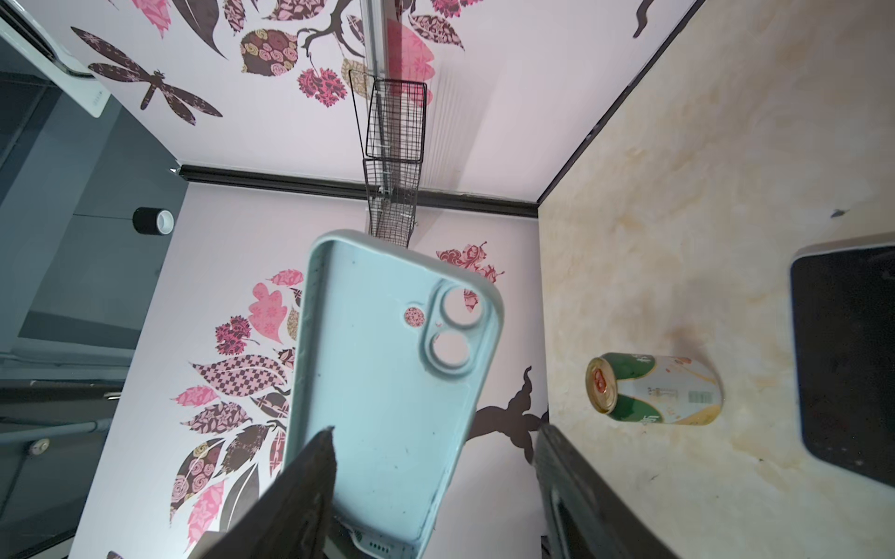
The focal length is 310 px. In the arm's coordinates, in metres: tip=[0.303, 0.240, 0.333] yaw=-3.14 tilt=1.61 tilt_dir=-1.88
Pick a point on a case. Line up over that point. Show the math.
Case: at (387, 386)
Where the gripper would land: right of the picture
Offset right in the picture ≈ -0.007 m
Offset up in the picture ≈ 0.040 m
Picture right, in the arm's axes = (cos(yaw), sin(yaw)) = (cos(-3.14), sin(-3.14)) = (-1.000, -0.002)
Picture up, in the arm's axes = (-sin(yaw), cos(yaw)) = (0.002, -1.000)
Move = offset right × picture right + offset up × picture up = -0.007 × (-1.000, -0.002) + 0.040 × (0.002, -1.000) = (0.007, -0.040) m
Goal = tip + move = (0.303, 0.240) + (0.007, -0.040) = (0.310, 0.200) m
Distance to move = √(0.007² + (-0.040)²) = 0.041 m
Lined up before moving (within 0.02 m)? 0.041 ≥ 0.02, so no
